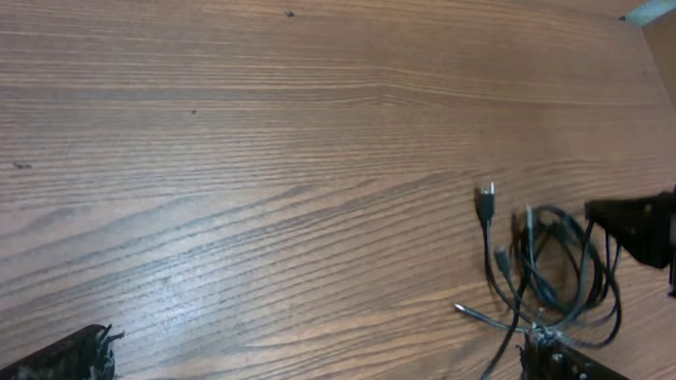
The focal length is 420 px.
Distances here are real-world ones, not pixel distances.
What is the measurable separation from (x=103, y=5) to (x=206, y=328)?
10.64 inches

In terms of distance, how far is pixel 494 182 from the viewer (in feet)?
1.625

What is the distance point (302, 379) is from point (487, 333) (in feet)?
0.670

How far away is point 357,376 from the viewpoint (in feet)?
1.139

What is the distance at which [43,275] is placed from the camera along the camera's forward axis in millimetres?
266

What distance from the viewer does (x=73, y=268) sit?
27.5cm

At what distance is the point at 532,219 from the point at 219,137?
0.371 metres

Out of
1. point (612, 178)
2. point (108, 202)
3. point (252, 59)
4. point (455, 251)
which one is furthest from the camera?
point (612, 178)

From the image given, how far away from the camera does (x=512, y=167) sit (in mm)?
518

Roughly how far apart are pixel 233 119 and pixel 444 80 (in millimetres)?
268

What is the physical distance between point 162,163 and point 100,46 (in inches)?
4.15

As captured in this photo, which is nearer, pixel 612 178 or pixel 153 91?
pixel 153 91

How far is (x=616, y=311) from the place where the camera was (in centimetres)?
52.9

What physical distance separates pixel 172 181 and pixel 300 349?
165mm

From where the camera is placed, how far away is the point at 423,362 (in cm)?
38.1

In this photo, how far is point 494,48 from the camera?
0.574m

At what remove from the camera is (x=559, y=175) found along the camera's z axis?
0.559 m

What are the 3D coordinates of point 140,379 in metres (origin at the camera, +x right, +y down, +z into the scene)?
(-0.133, 0.127, 0.274)

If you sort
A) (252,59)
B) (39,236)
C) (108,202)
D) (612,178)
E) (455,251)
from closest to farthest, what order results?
(39,236), (108,202), (252,59), (455,251), (612,178)

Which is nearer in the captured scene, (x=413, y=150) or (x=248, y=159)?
(x=248, y=159)

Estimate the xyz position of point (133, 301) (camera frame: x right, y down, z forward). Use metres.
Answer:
(-0.142, 0.077, 0.286)

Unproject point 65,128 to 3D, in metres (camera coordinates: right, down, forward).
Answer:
(-0.197, -0.045, 0.298)
